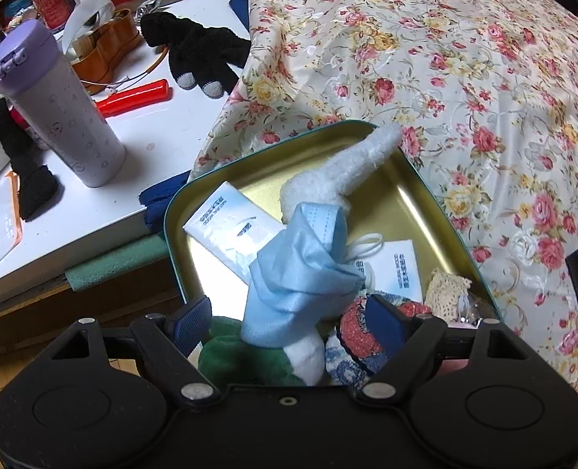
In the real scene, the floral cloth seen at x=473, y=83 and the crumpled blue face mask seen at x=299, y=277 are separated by 23.2 cm, point to point.
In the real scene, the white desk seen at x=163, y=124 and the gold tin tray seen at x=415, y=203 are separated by 26.7 cm, point to point.
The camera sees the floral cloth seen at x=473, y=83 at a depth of 21.5 cm.
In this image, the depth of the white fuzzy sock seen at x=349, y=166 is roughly 19.7 cm.
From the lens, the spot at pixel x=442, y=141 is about 21.7 cm away.
